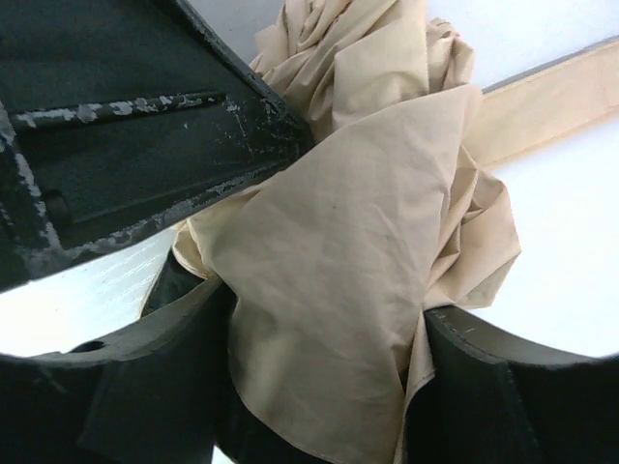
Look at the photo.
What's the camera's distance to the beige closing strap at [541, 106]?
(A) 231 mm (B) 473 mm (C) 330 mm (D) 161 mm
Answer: (D)
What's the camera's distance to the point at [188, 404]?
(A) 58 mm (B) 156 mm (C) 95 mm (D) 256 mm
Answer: (C)
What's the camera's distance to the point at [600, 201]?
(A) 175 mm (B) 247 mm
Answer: (A)
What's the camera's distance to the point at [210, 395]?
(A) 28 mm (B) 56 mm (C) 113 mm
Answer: (C)
